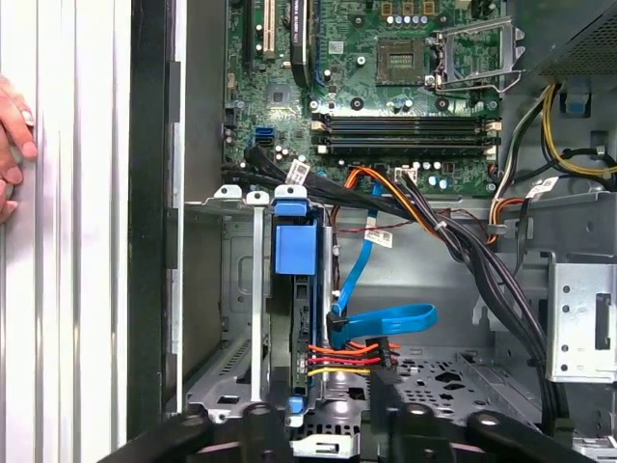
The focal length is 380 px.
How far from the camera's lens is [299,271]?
20.7 centimetres

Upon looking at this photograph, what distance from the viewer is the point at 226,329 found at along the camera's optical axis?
36.5 cm

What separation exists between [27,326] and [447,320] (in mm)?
420

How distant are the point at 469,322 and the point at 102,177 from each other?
38.4cm

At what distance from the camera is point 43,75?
1.258 ft

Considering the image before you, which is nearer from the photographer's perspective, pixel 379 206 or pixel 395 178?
pixel 379 206

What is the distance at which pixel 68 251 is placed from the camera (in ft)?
1.26

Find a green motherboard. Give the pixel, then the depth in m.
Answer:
(386,106), 0.343 m

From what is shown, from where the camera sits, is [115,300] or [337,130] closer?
[337,130]

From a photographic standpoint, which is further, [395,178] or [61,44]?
[61,44]

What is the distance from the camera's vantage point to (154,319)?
195mm

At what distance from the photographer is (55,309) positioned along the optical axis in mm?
384

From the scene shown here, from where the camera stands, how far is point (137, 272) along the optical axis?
7.68 inches

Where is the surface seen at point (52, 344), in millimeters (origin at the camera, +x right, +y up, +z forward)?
(-259, -110, 385)

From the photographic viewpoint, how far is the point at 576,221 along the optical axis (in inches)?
8.99

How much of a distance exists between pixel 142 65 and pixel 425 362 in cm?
31.6

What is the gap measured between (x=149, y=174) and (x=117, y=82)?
0.25 meters

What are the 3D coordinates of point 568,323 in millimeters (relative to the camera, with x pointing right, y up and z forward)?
(134, -44, 193)
